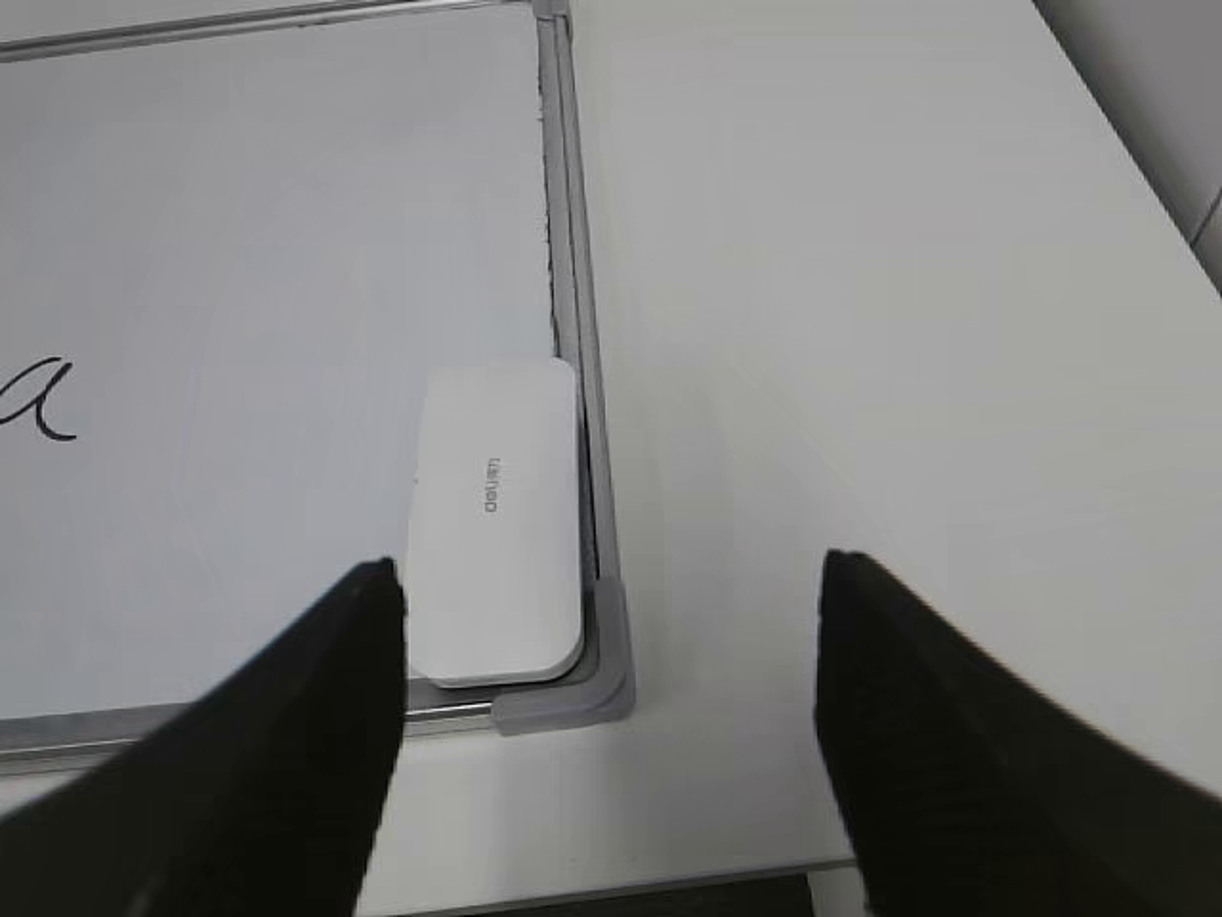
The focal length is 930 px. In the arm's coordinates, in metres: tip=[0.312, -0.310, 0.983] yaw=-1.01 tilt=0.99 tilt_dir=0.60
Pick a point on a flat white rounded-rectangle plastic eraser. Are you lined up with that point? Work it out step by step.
Flat white rounded-rectangle plastic eraser: at (501, 520)
Spot straight below the gripper: (635, 857)
Offset right in the image: about -0.042 m
Offset up in the image: about 0.103 m
Image right, in the arm's axes = (cos(yaw), sin(yaw)) = (cos(-1.01), sin(-1.01)) = (0.532, -0.847)
Image up, in the arm's axes = (-sin(yaw), cos(yaw)) = (0.847, 0.532)
Move = offset right * image right + offset up * image up = -0.042 * (0.532, -0.847) + 0.103 * (0.847, 0.532) = (0.065, 0.090) m
New position = tip + move = (0.312, -0.310) + (0.065, 0.090) = (0.377, -0.220) m
Distance to move = sqrt(0.065^2 + 0.090^2) = 0.111 m
Lined up (within 0.02 m)? 0.111 >= 0.02, so no
